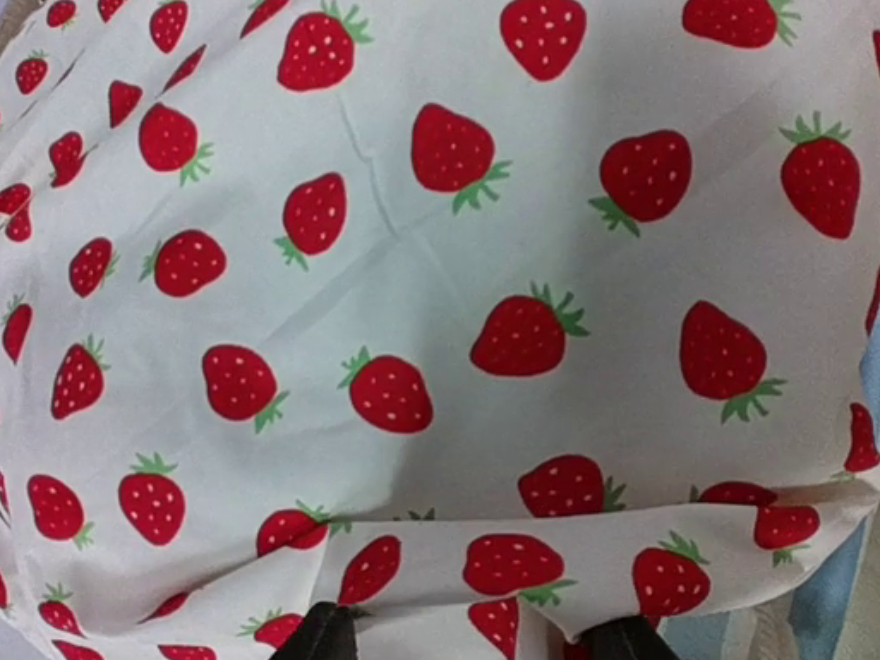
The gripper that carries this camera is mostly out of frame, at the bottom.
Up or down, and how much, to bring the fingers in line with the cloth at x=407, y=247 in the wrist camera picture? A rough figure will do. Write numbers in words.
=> up: five centimetres
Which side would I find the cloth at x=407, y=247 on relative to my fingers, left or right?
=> left
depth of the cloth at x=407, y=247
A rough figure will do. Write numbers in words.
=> eleven centimetres
